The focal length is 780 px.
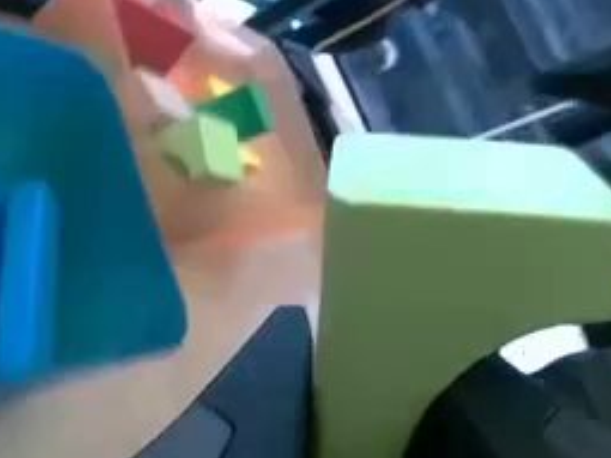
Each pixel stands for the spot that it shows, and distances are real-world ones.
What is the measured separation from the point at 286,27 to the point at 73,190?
202.4cm

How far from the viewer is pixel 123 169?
1.018 ft

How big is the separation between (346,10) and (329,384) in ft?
7.236

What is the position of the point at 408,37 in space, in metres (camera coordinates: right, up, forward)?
(0.450, 0.852, 3.449)

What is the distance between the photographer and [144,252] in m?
0.303

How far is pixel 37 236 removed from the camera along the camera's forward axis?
0.291 meters

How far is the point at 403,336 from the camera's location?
77 mm

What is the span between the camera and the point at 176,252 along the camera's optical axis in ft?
1.409

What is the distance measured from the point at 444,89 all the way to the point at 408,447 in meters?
3.435

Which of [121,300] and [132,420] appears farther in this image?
[132,420]

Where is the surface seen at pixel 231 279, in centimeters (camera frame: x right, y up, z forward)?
(-4.6, -3.0, 47.1)

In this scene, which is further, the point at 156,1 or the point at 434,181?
the point at 156,1

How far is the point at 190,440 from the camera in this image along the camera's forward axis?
0.067 metres

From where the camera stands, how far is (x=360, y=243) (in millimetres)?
74

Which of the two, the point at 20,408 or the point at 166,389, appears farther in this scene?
the point at 166,389

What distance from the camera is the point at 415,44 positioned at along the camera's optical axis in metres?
3.438

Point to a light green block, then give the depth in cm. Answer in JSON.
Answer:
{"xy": [449, 281], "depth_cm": 7.5}

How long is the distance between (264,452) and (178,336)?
0.753ft
